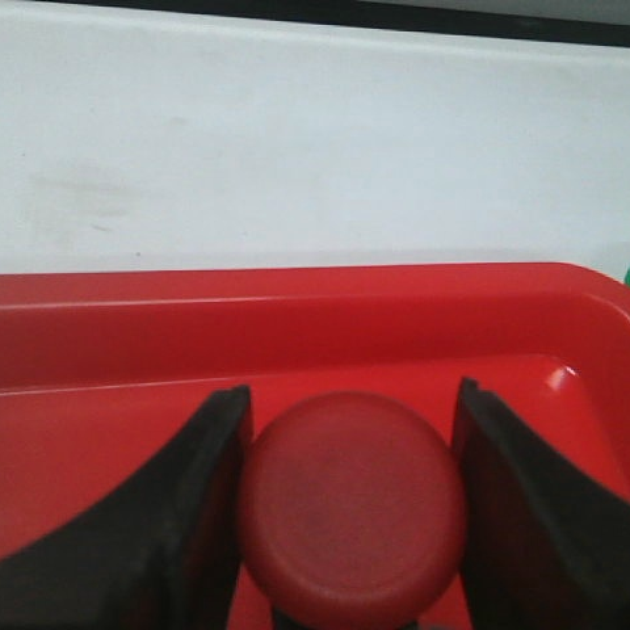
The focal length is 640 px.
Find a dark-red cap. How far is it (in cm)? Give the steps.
Pixel: (352, 515)
Opposite edges: (239, 511), (463, 511)
Size in the image = 463 - 239 = 224 px
Physical size ~ 3.3 cm
Distance = focal length * physical size / size in the image = 640 * 3.3 / 224 = 9.4 cm
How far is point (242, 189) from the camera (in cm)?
27.0
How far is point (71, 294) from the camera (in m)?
0.19
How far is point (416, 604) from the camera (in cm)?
8.7
